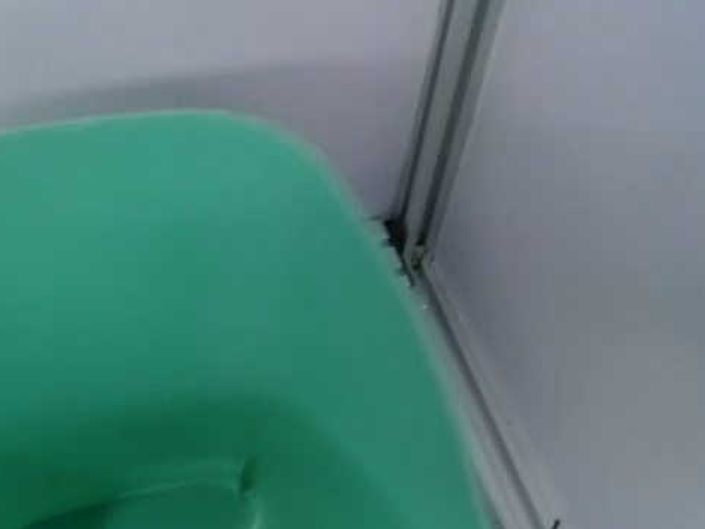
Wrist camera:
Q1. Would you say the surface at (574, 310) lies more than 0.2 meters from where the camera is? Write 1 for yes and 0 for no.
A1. 1

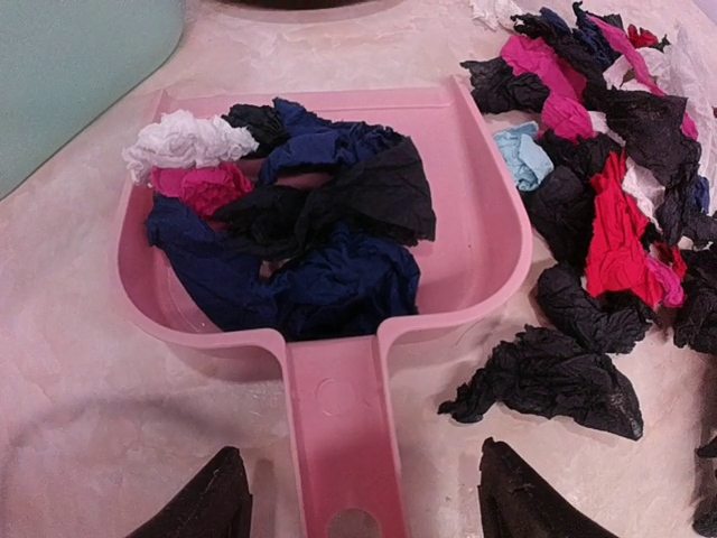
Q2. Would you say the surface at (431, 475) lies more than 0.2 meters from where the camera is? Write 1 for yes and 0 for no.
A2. 0

